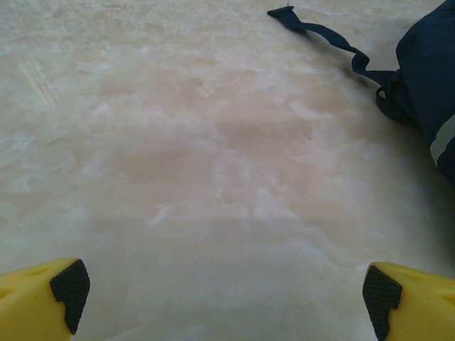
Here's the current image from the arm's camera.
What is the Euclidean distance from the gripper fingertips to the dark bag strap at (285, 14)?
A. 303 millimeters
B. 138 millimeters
A.

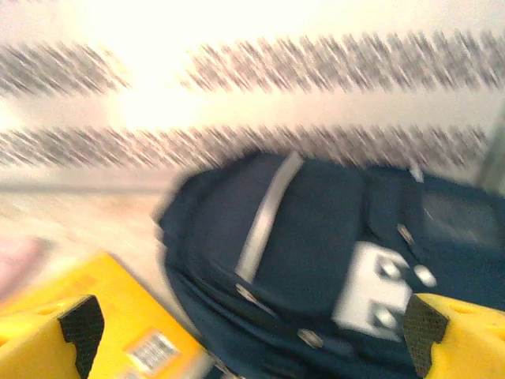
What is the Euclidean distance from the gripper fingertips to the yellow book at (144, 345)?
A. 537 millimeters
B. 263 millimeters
B.

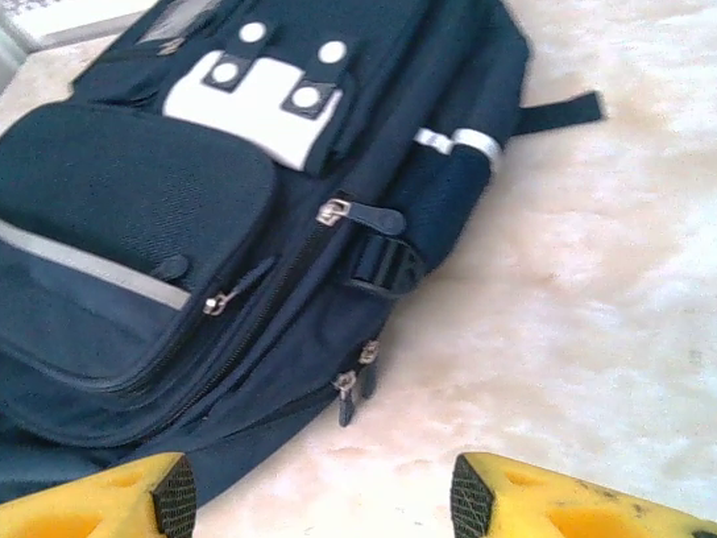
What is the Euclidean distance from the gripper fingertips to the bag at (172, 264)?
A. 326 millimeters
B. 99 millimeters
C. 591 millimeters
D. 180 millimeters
D.

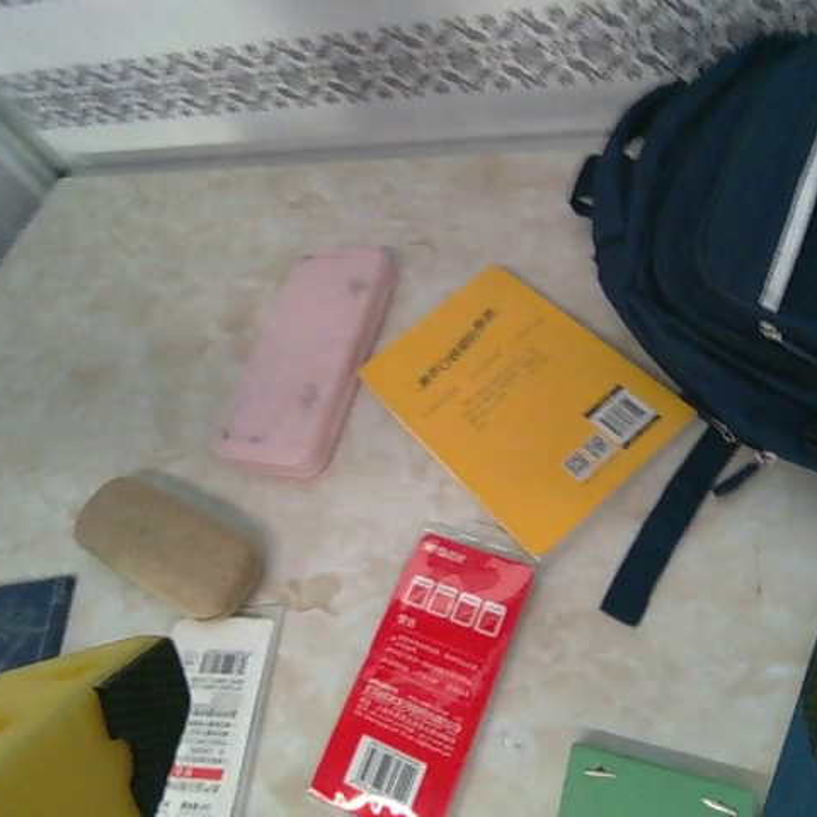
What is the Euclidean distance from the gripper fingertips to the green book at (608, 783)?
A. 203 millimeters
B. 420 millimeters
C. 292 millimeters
C.

